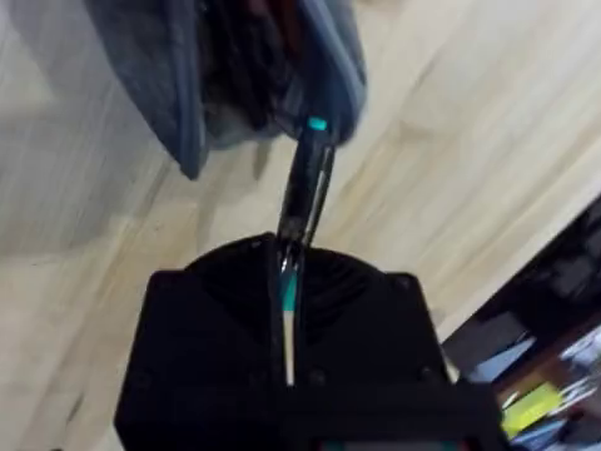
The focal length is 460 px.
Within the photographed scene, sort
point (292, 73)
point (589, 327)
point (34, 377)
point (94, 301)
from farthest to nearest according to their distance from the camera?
point (589, 327) → point (34, 377) → point (94, 301) → point (292, 73)

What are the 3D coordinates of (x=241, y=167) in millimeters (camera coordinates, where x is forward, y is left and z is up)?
(303, 40, 39)

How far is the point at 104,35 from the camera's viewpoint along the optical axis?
0.591 ft

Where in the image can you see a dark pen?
(307, 188)

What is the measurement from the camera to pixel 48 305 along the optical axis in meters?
0.318

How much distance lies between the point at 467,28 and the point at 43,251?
12.20 inches

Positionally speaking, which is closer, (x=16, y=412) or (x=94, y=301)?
(x=94, y=301)

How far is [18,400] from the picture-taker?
0.372 metres

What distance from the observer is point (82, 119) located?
24.3 centimetres

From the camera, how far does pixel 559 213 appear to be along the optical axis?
496 mm

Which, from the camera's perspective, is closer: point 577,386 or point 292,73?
point 292,73

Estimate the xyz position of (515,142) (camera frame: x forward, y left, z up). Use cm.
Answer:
(39.3, -18.1, 7.0)

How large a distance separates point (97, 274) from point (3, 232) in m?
0.068

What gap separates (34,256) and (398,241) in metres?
0.293

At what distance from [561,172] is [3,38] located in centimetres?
45.9

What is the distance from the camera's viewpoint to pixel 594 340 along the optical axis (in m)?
1.150

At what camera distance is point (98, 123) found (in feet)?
0.815

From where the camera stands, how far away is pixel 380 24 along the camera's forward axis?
27.5cm
